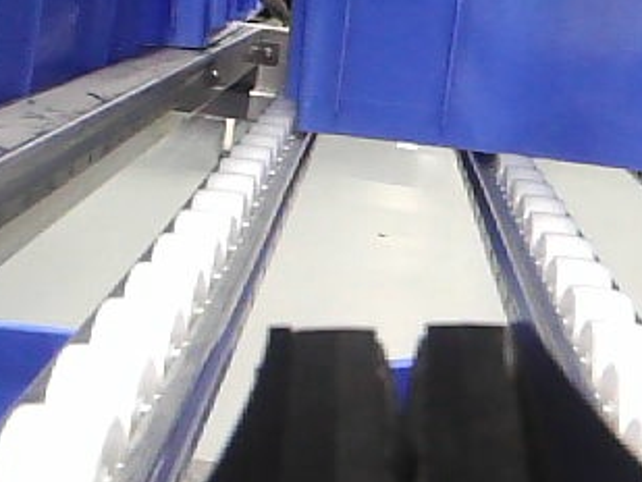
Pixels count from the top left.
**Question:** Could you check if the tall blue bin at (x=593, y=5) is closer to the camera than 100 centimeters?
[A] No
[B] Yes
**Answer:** [B] Yes

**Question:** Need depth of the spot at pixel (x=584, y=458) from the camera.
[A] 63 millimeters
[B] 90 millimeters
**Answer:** [B] 90 millimeters

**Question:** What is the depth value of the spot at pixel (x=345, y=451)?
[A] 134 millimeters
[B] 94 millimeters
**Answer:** [B] 94 millimeters

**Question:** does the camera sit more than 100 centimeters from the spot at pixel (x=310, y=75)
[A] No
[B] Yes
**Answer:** [A] No

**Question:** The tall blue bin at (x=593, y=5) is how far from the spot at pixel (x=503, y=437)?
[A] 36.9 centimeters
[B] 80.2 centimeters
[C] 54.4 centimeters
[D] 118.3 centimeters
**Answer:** [C] 54.4 centimeters

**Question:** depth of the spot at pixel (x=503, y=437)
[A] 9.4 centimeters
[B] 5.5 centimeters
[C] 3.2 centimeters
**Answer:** [A] 9.4 centimeters

